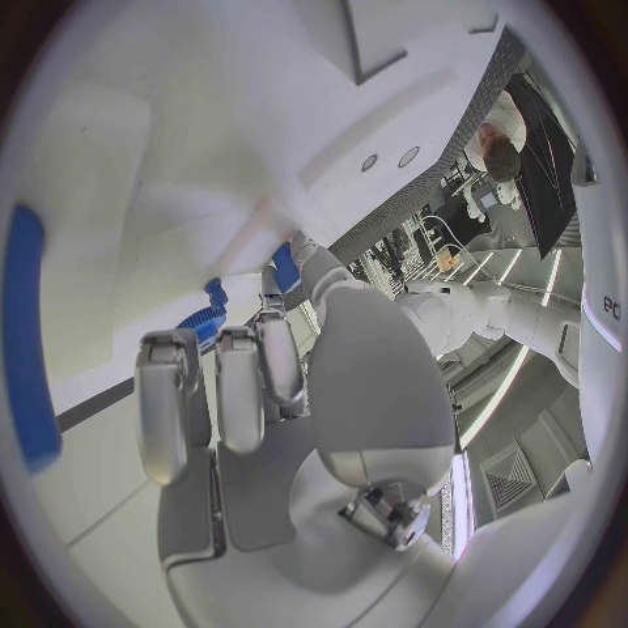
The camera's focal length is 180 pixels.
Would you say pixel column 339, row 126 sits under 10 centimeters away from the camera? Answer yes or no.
Yes.

